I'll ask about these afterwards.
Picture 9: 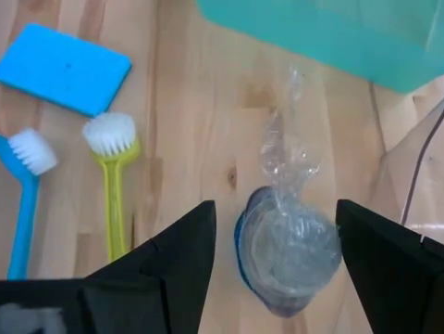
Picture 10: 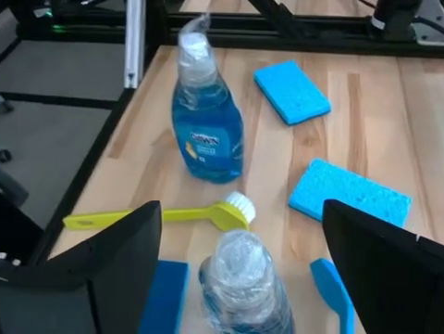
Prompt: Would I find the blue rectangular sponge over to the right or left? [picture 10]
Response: right

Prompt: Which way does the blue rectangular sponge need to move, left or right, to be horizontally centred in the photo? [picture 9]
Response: right

